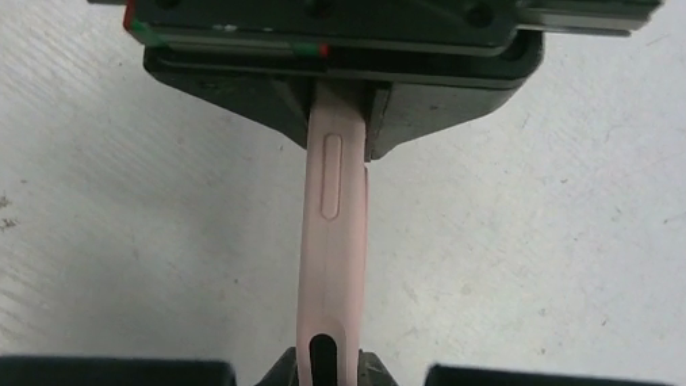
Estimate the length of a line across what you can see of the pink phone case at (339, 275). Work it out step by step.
Actual span ≈ 1.1 cm
Endpoints: (299, 273), (364, 277)
Span in pixels = √((364 - 299)² + (277 - 273)²) = 65 px
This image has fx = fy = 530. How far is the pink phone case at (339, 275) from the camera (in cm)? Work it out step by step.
Depth = focal length · actual span / span in pixels = 530 · 1.1 / 65 = 9.0 cm
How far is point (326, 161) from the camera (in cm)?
8.8
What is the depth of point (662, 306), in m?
0.283
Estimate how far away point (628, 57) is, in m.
0.269
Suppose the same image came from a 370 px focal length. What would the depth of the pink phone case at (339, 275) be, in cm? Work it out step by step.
Depth = focal length · actual span / span in pixels = 370 · 1.1 / 65 = 6.3 cm
